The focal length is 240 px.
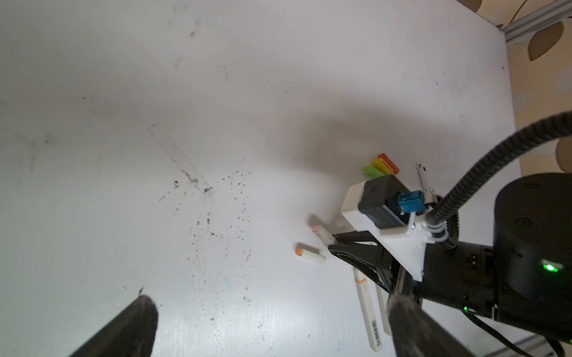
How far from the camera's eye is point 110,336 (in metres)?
0.069

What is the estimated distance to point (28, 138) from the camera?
0.625 ft

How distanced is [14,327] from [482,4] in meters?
0.979

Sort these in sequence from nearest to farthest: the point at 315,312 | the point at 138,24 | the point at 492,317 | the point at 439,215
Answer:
the point at 439,215 < the point at 492,317 < the point at 138,24 < the point at 315,312

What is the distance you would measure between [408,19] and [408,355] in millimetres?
551

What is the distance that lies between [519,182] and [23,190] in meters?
0.374

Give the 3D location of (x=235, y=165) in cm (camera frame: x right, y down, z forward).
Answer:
(-5.9, -1.4, 27.6)

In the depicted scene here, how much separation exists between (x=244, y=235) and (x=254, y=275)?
1.76 inches

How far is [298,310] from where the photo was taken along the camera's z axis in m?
0.297

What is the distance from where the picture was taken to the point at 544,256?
0.470 feet

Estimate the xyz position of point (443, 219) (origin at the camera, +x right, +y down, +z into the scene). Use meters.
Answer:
(0.111, 0.027, 0.176)

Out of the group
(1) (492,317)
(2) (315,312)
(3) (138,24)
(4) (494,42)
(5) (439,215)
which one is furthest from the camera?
(4) (494,42)

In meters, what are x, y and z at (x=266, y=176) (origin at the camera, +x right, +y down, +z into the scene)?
(-0.025, -0.002, 0.293)

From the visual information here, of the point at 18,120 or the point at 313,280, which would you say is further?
the point at 313,280

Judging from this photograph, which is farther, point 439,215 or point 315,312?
point 315,312

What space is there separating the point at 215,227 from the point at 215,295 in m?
0.066

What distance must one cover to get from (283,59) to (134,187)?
23.6 cm

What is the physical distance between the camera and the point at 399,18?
17.98 inches

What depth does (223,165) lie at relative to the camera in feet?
0.882

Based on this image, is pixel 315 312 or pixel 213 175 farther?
pixel 315 312

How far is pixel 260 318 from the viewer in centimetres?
27.3

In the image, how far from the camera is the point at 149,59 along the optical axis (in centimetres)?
24.2

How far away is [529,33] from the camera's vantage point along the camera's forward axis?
0.675 meters
